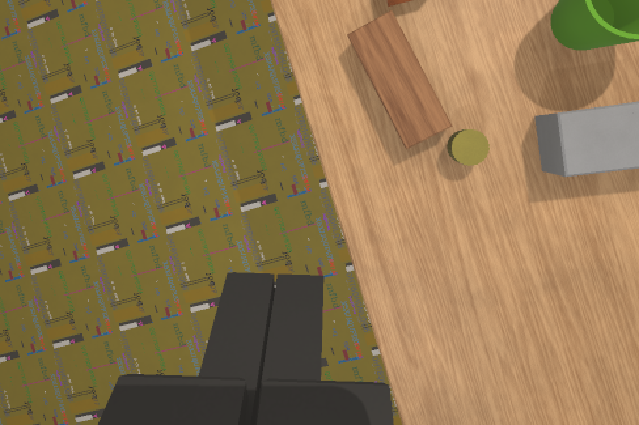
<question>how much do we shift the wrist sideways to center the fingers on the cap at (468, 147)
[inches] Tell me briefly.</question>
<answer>Should be 5 in to the right.</answer>
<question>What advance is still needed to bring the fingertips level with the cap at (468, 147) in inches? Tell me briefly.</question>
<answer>Close to 9 in.</answer>
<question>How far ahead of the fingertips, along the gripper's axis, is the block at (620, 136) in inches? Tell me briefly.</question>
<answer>8 in or so.</answer>
